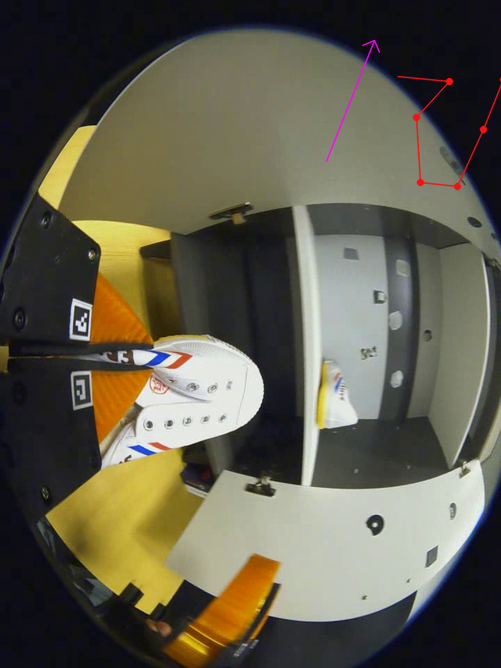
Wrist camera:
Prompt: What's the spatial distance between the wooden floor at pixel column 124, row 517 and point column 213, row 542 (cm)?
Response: 19.7 cm.

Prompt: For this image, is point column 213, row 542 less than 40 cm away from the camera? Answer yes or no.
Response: Yes.

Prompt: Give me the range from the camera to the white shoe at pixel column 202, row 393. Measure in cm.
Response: 15.8 cm.

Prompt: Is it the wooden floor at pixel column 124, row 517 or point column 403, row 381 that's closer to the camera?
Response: The wooden floor at pixel column 124, row 517.

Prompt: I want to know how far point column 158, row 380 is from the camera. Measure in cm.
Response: 14.3 cm.

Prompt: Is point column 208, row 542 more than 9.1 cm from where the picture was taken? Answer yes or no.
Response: Yes.

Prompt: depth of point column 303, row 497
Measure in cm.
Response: 29.6 cm.

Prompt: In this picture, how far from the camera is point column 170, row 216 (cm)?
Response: 21.2 cm.

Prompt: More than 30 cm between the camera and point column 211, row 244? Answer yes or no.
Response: Yes.

